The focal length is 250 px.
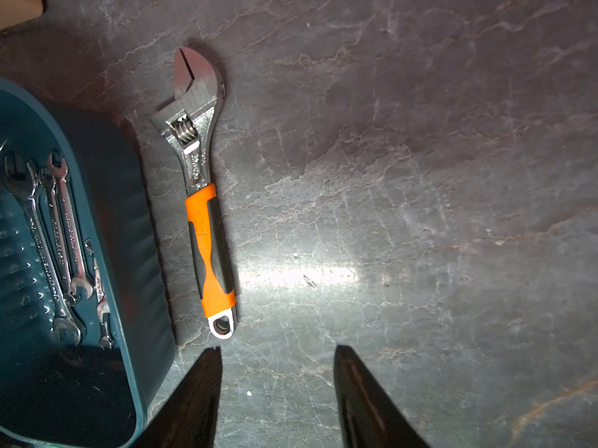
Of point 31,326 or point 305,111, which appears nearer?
point 305,111

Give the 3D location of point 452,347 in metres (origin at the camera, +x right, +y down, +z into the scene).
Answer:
(0.113, 0.086, 0.202)

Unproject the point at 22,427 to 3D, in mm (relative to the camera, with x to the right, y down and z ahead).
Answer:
(-228, 157, 187)

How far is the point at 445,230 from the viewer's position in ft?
0.589

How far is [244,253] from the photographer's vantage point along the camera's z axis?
0.646 feet

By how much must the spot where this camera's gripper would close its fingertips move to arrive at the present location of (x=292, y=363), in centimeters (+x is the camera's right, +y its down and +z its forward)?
(0.2, 6.3, 12.5)

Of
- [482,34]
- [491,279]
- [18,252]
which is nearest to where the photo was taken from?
[482,34]

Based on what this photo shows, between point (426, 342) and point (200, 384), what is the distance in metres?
0.185

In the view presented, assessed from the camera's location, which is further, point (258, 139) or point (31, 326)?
point (31, 326)

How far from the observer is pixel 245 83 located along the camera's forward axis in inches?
6.47

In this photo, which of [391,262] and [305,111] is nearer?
[305,111]

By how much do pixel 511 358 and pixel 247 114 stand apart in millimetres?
250

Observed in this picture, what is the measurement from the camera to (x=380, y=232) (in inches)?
7.22

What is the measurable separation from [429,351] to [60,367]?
0.341 metres

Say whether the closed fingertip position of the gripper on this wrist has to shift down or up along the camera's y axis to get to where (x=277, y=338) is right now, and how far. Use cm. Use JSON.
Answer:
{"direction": "down", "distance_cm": 4.2}

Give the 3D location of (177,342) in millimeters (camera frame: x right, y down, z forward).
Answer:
(-116, 105, 228)

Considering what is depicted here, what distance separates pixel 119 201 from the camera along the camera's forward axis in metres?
0.152

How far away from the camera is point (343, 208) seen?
0.181 m

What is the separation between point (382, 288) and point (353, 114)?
11.8 centimetres

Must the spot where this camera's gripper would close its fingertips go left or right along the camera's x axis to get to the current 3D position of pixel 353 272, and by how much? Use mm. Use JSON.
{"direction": "right", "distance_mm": 49}

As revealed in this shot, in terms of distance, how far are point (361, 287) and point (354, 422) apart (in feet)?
0.393

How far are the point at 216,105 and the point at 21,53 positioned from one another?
0.551 ft

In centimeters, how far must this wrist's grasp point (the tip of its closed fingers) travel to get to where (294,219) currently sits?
10.5

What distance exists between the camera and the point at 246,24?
0.156m

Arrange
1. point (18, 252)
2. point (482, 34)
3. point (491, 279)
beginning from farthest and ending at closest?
point (18, 252) > point (491, 279) > point (482, 34)

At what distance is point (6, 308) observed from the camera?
20.2 cm

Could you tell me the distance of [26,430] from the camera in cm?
18.6
